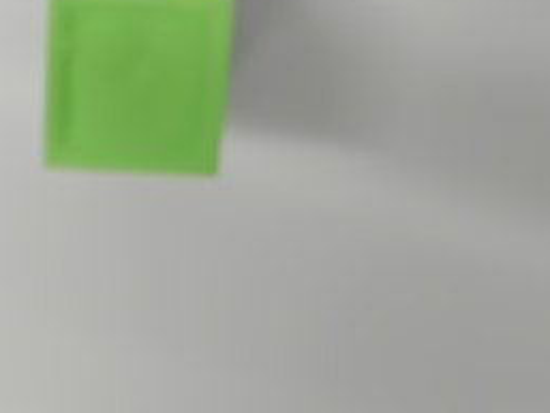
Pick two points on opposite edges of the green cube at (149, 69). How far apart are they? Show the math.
True size ~ 5.3 cm
Opposite edges: (47, 66), (227, 73)
Size in the image = sqrt((227 - 47)**2 + (73 - 66)**2) = 180 px
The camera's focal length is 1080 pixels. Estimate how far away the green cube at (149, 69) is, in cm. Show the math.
Depth = focal length * true size / size in the image = 1080 * 5.3 / 180 = 31.8 cm
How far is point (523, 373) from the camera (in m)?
0.461
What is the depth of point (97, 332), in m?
0.456
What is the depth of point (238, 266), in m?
0.447
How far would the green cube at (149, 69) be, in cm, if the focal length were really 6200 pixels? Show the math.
Depth = focal length * true size / size in the image = 6200 * 5.3 / 180 = 182.6 cm
